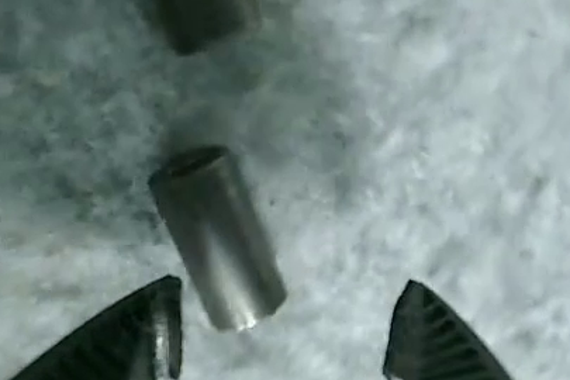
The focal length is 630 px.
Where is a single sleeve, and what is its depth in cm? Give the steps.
Position in the image: (220, 237)
Opposite edges: (183, 150), (256, 323)
Size in pixels = √((256 − 183)² + (323 − 150)²) = 188 px
True size ≈ 3.9 cm
Depth = focal length × true size ÷ size in pixels = 630 × 3.9 ÷ 188 = 13.1 cm
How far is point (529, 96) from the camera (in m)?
0.16
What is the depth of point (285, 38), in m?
0.14
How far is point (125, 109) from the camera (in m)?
0.13
